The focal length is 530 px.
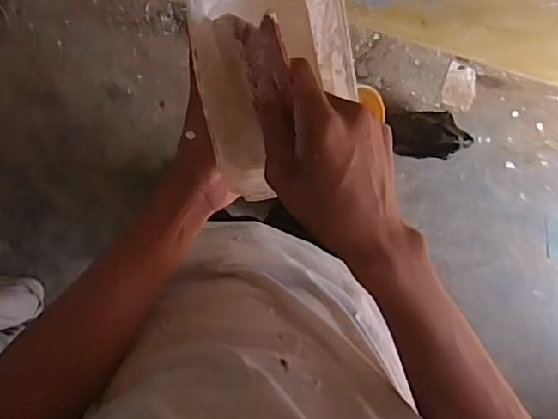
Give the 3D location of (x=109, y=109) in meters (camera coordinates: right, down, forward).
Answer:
(-0.462, -0.273, 1.383)

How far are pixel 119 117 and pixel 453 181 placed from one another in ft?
3.085

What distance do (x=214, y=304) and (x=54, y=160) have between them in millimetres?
1136

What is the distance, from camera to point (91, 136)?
4.595 feet

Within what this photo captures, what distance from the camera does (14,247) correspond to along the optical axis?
143.5cm

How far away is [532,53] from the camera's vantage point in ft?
4.199

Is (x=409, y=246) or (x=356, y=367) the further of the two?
(x=356, y=367)

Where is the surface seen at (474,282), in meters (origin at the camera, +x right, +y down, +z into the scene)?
(0.537, 0.186, 1.594)

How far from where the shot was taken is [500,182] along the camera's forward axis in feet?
5.017

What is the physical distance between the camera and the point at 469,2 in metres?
1.030

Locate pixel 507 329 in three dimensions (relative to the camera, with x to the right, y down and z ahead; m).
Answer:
(0.636, 0.319, 1.644)

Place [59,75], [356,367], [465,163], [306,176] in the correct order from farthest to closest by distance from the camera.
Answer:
[465,163] > [59,75] > [356,367] > [306,176]

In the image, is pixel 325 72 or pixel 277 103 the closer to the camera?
pixel 277 103

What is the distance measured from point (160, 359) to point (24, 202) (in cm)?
119.9

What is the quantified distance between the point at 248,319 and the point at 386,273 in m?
0.128

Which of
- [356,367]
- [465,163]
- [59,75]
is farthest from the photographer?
[465,163]

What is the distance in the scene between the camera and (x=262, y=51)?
356mm

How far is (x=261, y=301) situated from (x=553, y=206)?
134.4cm

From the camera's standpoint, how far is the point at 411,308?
36.5cm

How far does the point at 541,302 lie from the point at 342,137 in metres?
1.471

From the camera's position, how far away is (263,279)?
46.4cm

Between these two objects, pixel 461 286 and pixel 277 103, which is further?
pixel 461 286

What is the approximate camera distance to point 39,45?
1.325 metres
